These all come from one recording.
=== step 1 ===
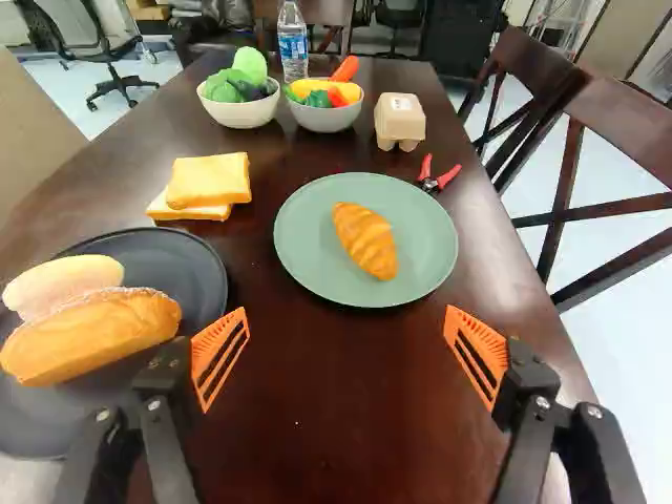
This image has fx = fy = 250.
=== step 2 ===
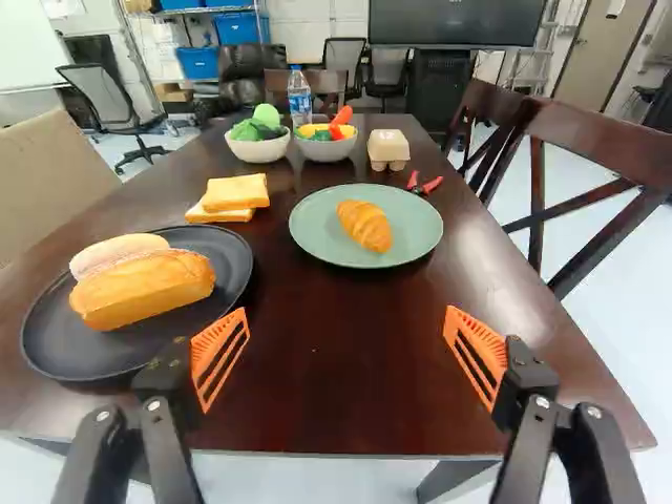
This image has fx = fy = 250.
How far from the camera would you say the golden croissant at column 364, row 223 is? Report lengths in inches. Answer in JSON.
{"estimate_in": 15}
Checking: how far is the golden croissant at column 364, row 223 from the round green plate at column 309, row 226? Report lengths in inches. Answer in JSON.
{"estimate_in": 4}
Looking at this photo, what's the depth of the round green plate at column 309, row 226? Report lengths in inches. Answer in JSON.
{"estimate_in": 17}
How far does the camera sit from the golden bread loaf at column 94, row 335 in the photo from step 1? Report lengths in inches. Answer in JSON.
{"estimate_in": 8}
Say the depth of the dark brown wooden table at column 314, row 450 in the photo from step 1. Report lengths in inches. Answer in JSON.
{"estimate_in": 8}
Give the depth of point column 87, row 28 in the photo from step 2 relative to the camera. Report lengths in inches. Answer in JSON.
{"estimate_in": 121}
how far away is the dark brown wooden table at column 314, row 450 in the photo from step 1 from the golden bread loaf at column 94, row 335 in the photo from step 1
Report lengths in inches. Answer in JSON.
{"estimate_in": 8}
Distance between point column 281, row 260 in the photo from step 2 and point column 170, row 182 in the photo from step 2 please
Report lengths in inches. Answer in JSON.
{"estimate_in": 17}
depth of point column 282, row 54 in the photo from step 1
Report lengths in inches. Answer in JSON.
{"estimate_in": 20}
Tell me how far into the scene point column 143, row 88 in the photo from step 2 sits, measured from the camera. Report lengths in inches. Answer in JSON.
{"estimate_in": 139}
